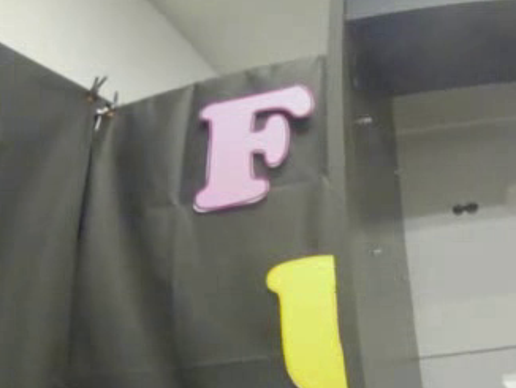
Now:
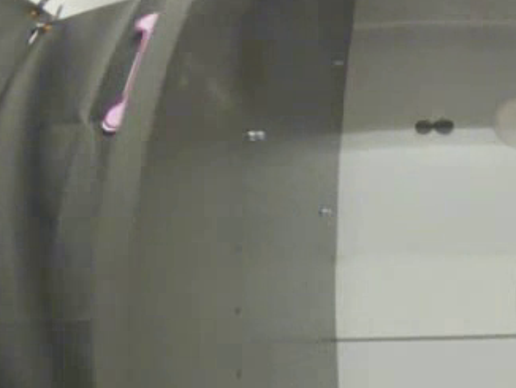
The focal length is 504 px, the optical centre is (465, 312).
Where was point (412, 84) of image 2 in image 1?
[445, 177]
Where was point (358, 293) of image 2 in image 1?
[428, 326]
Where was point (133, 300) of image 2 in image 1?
[357, 342]
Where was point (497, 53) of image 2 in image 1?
[500, 145]
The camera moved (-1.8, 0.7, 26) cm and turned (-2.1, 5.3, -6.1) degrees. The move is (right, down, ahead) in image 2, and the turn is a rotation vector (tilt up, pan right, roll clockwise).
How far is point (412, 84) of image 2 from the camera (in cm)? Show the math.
Match in image 1: (445, 177)
Lens distortion: too large to triangulate
Depth by eye ~ 49.5 cm
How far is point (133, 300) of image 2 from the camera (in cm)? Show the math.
Match in image 1: (357, 342)
Lens distortion: too large to triangulate
Depth by eye ~ 14.4 cm
